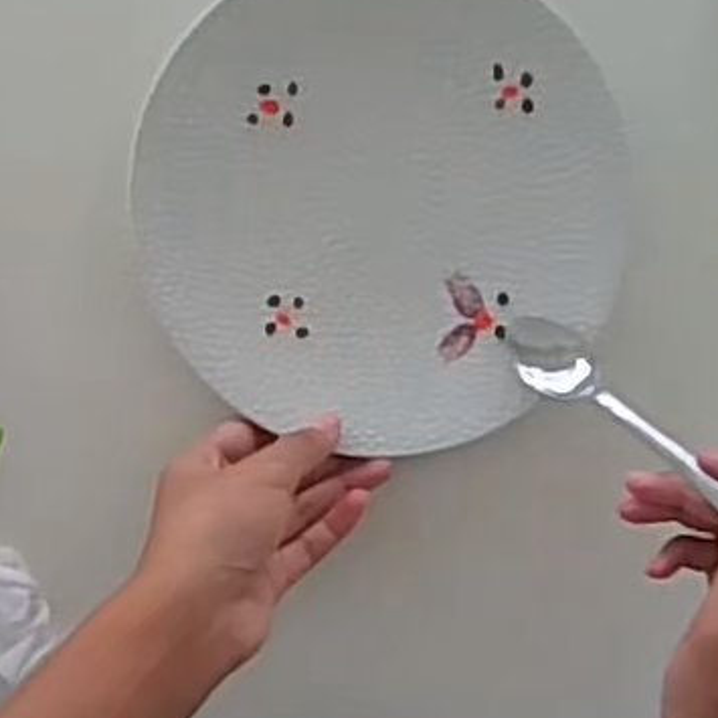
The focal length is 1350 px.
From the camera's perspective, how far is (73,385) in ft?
1.955

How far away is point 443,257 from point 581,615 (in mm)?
167

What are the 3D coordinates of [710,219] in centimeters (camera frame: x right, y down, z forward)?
(15.1, -6.0, 59.1)

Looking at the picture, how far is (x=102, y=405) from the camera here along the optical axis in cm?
59.8

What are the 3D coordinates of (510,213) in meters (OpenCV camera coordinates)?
(0.064, -0.061, 0.579)

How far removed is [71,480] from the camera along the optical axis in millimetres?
589

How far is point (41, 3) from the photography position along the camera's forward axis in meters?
0.593

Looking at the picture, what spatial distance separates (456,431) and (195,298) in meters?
0.122

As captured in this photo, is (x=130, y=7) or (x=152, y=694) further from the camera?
(x=130, y=7)

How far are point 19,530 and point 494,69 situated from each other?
281mm

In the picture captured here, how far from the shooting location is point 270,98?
56.8 cm

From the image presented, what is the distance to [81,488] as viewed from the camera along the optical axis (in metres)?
0.589

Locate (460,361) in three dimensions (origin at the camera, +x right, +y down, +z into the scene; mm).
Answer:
(42, 1, 573)

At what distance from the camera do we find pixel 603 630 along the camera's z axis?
586 mm

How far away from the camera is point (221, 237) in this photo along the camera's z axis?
56.6 centimetres

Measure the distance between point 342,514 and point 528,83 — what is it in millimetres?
196

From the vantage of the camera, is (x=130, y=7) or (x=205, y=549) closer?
(x=205, y=549)

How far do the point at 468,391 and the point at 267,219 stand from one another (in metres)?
0.111

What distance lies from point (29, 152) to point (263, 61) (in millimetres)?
114

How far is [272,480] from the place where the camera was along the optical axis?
50.3 centimetres
